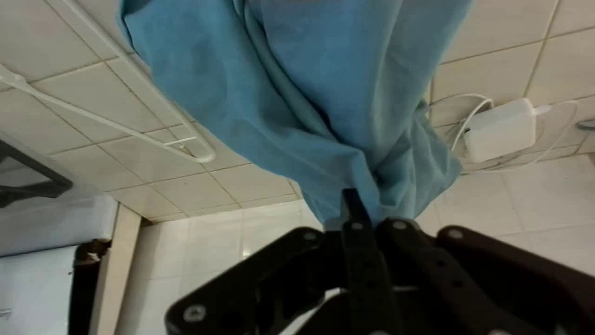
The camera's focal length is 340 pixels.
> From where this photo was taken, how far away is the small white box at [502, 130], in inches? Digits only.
16.9
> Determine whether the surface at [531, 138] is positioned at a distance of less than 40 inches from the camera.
yes
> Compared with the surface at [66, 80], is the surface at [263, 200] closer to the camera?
no
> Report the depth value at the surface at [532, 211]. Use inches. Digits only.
20.1
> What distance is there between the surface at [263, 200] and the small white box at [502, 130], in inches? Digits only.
15.4
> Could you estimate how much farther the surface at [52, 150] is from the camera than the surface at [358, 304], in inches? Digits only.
16.0
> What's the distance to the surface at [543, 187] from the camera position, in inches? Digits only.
20.6
